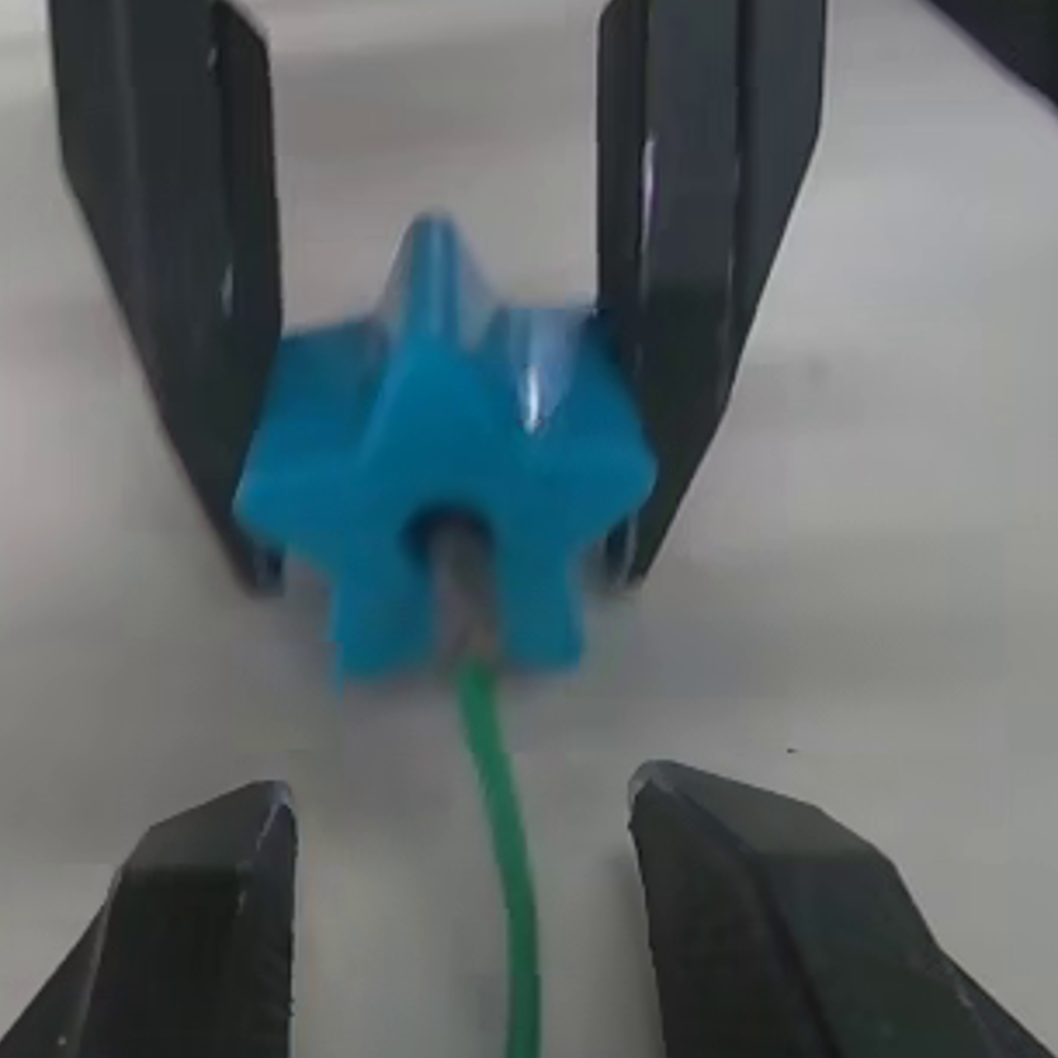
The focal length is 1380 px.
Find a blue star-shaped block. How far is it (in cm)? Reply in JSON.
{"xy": [456, 404], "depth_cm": 10.0}
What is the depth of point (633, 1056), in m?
0.097
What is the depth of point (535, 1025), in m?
0.100
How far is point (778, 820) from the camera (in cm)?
8.2
